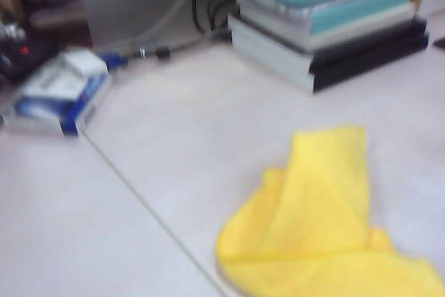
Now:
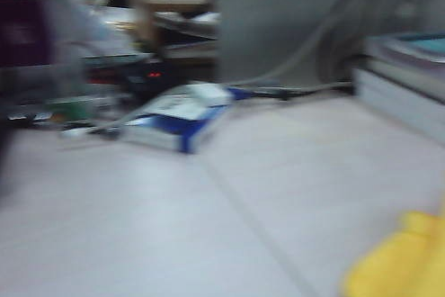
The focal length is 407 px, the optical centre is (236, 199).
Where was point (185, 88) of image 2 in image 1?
[59, 61]
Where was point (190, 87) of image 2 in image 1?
[64, 59]
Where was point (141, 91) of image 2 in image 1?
[12, 71]
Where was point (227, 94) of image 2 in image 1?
[104, 64]
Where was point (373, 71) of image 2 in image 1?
[244, 19]
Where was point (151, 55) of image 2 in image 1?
[15, 25]
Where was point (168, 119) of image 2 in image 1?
[47, 100]
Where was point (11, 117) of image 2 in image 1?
out of view
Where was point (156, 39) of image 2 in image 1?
[18, 8]
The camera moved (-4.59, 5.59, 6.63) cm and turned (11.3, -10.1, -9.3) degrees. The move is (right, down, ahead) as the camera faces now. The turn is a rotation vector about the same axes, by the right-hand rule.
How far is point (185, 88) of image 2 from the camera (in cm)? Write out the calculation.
Same point in image 1: (59, 61)
Lens distortion: small
With the camera's turn undone = (59, 61) rotated by (-11.3, 10.1, 9.3) degrees = (161, 132)
Disparity in y = 132 - 88 = 44 px
Pixels from centre = 132 - 199 = -67 px
Depth = (focal length · move down - pixels from centre · move ahead) / disparity = (407 · 5.59 - (-67) · 6.63) / 44 = (2275.13 - (-444.21)) / 44 = 2719.34 / 44 = 61.8 cm
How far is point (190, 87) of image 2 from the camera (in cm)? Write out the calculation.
Same point in image 1: (64, 59)
Lens distortion: small
With the camera's turn undone = (64, 59) rotated by (-11.3, 10.1, 9.3) degrees = (165, 131)
Disparity in y = 131 - 87 = 44 px
Pixels from centre = 131 - 199 = -68 px
Depth = (focal length · move down - pixels from centre · move ahead) / disparity = (407 · 5.59 - (-68) · 6.63) / 44 = (2275.13 - (-450.84)) / 44 = 2725.97 / 44 = 62.0 cm
